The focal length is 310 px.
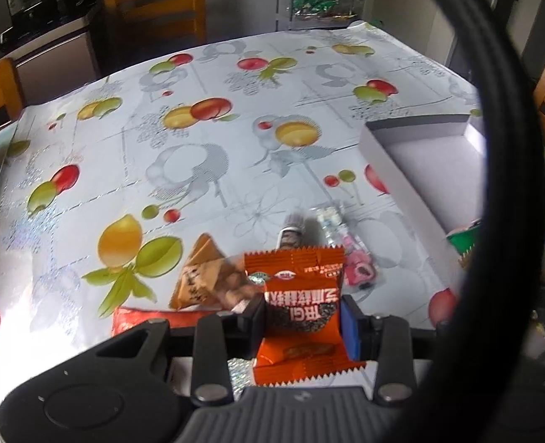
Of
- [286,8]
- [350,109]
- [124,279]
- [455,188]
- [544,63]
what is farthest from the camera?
[544,63]

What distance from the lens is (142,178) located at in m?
0.346

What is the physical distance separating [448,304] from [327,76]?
416mm

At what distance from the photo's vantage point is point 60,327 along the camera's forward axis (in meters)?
0.233

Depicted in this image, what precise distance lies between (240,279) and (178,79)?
424 millimetres

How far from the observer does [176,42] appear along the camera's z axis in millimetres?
1164

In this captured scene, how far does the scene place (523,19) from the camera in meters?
1.809

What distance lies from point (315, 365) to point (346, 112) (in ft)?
1.208

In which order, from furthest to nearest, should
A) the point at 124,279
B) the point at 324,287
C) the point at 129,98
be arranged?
the point at 129,98
the point at 124,279
the point at 324,287

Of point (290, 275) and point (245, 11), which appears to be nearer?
point (290, 275)

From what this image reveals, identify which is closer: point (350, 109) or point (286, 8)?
point (350, 109)

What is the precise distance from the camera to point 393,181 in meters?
0.298

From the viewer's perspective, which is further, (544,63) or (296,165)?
(544,63)

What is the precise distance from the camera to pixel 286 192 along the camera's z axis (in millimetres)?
326

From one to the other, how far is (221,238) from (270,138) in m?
0.155

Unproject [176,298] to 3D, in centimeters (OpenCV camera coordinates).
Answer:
(-7.8, 6.1, 23.6)

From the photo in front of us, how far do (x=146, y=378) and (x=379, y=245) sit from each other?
258 millimetres

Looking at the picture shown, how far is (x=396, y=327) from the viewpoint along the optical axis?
0.096 m

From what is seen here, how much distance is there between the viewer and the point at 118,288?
10.27 inches

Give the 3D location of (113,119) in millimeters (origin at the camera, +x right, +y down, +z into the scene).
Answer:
(-255, -161, 429)

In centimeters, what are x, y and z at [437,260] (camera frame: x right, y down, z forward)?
(15.3, 3.6, 25.9)

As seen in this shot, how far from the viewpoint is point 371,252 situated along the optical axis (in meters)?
0.280

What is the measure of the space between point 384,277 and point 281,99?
0.995ft
